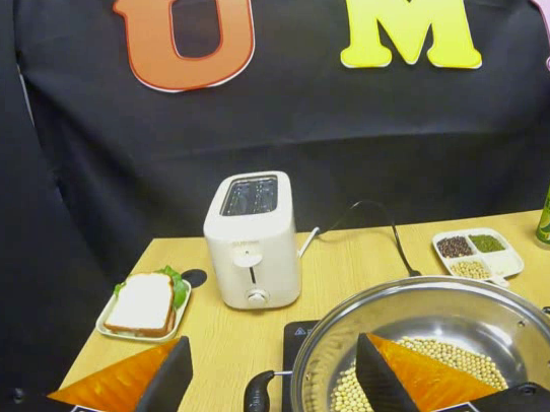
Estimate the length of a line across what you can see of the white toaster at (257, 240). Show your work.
Physical size ≈ 11.3 cm
Opposite edges: (208, 246), (296, 237)
Size in pixels = √((296 - 208)² + (246 - 237)²) = 88 px
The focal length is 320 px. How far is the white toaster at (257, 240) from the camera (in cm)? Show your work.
Distance = focal length × physical size / size in pixels = 320 × 11.3 / 88 = 41.1 cm
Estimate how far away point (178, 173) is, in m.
0.65
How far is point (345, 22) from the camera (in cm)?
53.4
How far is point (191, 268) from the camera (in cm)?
56.1
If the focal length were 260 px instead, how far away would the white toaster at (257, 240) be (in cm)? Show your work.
Distance = focal length × physical size / size in pixels = 260 × 11.3 / 88 = 33.4 cm
